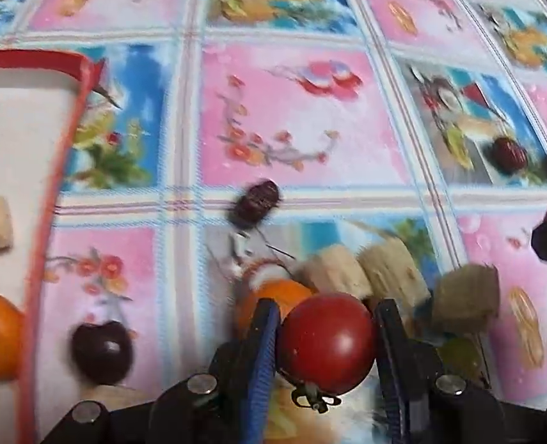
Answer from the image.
Q: Given 70 centimetres, is the surface at (441, 62) nearer the camera than that? Yes or no?
A: yes
Q: camera to the surface at (377, 177) distance pls
[cm] Digits only.
A: 22.4
Q: Check if the surface at (36, 211) is closer to camera than the surface at (348, 134). Yes or no?
A: yes
Q: the surface at (287, 285) further from lens than the surface at (83, 214)
Yes or no?
A: no
Q: If you measured straight from the surface at (36, 211) to the surface at (441, 62) with a ruler, what would you get, in cm? Digits only.
A: 31.6
Q: Depth estimate for the surface at (144, 384), please. [cm] Digits only.
A: 15.5
Q: How far from the surface at (287, 285) is the surface at (377, 177), in cm? Digits only.
A: 9.9
Q: How far from the surface at (83, 214) is the surface at (348, 134), in cm? Digits only.
A: 16.0
